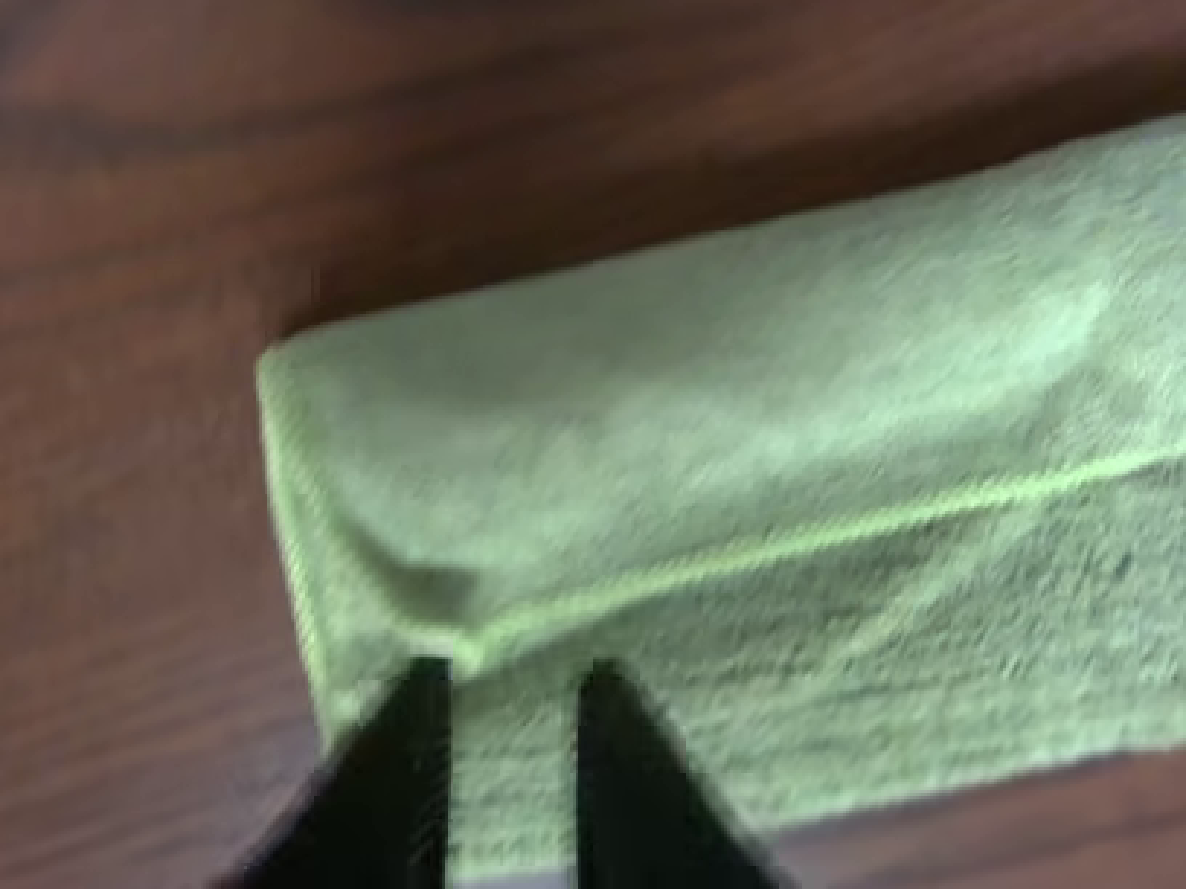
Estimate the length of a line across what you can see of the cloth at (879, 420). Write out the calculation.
Actual span ≈ 11.6 cm
Edges: (831, 211), (963, 786)
Span in the image = sqrt((963 - 831)^2 + (786 - 211)^2) = 590 px
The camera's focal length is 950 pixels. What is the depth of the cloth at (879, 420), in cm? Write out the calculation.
Depth = focal length * actual span / span in the image = 950 * 11.6 / 590 = 18.7 cm
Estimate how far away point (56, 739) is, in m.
0.192
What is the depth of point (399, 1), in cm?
19.8
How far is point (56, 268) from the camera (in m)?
0.197
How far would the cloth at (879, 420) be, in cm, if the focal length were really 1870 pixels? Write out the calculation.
Depth = focal length * actual span / span in the image = 1870 * 11.6 / 590 = 36.8 cm
